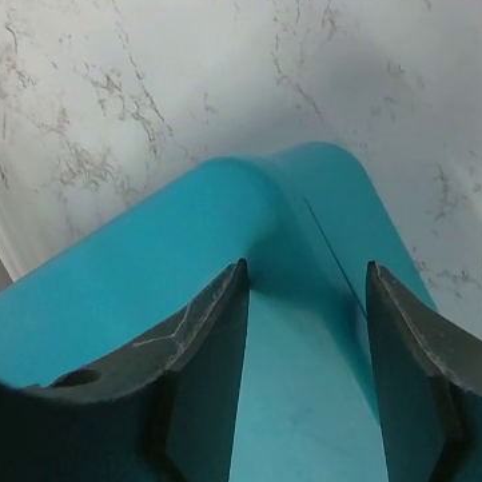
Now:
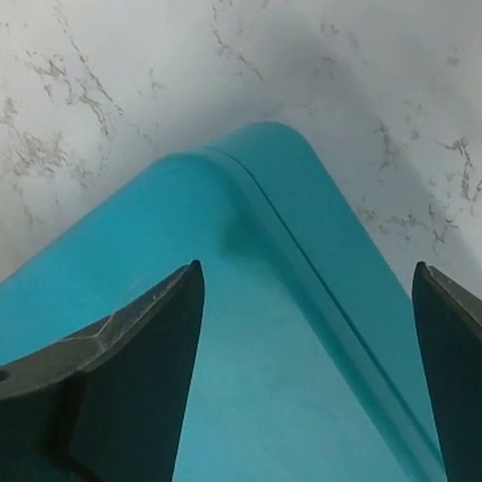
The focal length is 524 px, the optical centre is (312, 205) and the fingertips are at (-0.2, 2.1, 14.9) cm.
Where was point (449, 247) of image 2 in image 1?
out of view
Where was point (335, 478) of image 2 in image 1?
out of view
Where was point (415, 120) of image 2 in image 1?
[479, 172]
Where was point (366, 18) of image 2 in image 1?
[436, 60]
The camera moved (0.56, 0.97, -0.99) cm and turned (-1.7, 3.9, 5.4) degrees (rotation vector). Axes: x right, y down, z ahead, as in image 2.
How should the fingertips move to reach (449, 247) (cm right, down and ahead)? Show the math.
Same point in image 1: out of view, so can't triangulate
Depth ≈ 20.5 cm
Right of the camera = (x − centre x) × depth / focal length = (449 − 312) × 20.5 / 524 = 5.4 cm
Down from the camera = (y − centre y) × depth / focal length = (247 − 205) × 20.5 / 524 = 1.6 cm
Offset = (right, down, depth) − fingertips = (5.4, 1.6, 20.5) − (-0.2, 2.1, 14.9) = (5.6, -0.5, 5.6) cm
Between the fingers? no
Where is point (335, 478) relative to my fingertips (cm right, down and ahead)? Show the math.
Same point in image 1: out of view, so can't triangulate
Depth ≈ 16.7 cm
Right of the camera = (x − centre x) × depth / focal length = (335 − 312) × 16.7 / 524 = 0.7 cm
Down from the camera = (y − centre y) × depth / focal length = (478 − 205) × 16.7 / 524 = 8.7 cm
Offset = (right, down, depth) − fingertips = (0.7, 8.7, 16.7) − (-0.2, 2.1, 14.9) = (0.9, 6.6, 1.8) cm
Between the fingers? no
